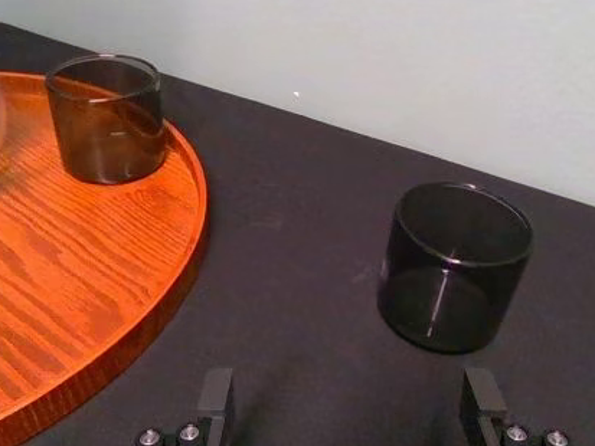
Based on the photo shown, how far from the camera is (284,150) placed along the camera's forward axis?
1.394 ft

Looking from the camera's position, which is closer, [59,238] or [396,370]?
[396,370]

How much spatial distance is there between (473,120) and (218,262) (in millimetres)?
222

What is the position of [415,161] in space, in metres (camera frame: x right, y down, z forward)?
(0.089, -0.046, 0.424)

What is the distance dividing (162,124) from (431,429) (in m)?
0.248

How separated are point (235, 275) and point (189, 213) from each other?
0.057 metres

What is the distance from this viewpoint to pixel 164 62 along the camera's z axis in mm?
524

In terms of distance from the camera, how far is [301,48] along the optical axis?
17.76 inches

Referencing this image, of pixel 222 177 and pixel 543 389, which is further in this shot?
pixel 222 177

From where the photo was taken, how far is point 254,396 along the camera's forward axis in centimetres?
25.0

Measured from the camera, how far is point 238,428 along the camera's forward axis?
238 millimetres

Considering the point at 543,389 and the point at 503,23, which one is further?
the point at 503,23

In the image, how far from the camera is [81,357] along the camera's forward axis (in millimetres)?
256

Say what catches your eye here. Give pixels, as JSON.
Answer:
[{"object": "empty dark glass", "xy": [455, 266]}]

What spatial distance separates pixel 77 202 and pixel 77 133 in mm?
41

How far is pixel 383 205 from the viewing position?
1.229 ft

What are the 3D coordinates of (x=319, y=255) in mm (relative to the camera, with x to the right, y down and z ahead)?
(13, 19, 330)

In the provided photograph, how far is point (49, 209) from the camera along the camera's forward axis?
341 millimetres
